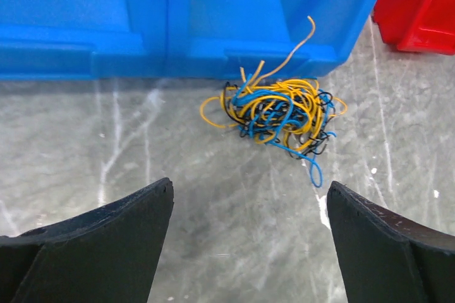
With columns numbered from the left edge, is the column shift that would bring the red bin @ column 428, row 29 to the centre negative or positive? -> negative
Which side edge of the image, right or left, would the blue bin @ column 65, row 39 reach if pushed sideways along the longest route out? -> right
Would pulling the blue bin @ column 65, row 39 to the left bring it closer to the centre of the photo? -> no
